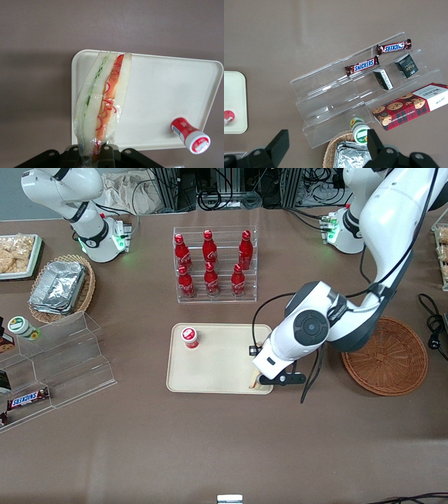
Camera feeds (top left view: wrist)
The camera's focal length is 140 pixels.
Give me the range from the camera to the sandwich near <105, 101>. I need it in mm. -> 130 millimetres or so.
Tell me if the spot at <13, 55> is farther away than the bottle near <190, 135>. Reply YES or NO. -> NO
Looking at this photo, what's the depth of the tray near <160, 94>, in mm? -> Close to 354 millimetres.
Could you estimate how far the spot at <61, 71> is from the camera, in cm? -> Around 29.6 centimetres.
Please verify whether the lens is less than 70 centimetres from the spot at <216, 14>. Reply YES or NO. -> YES
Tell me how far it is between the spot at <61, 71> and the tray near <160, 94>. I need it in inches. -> It comes to 9.8 inches.
